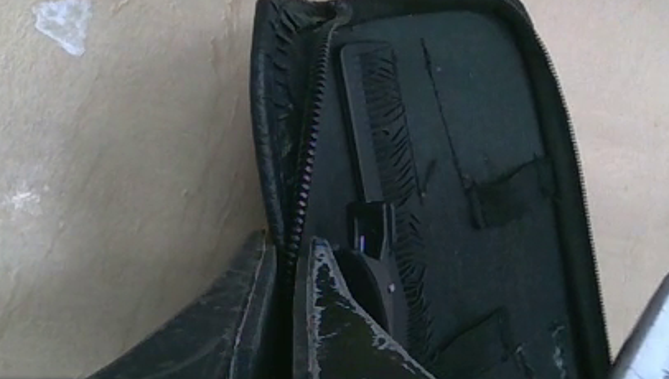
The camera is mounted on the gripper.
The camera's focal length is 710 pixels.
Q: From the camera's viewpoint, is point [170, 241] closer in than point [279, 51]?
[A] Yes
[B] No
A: B
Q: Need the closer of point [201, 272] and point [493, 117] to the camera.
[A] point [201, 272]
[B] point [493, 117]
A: A
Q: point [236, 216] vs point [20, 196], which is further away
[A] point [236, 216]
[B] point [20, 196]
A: A
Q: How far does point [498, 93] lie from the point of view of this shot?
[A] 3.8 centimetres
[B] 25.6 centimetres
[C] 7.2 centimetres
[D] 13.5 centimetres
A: B
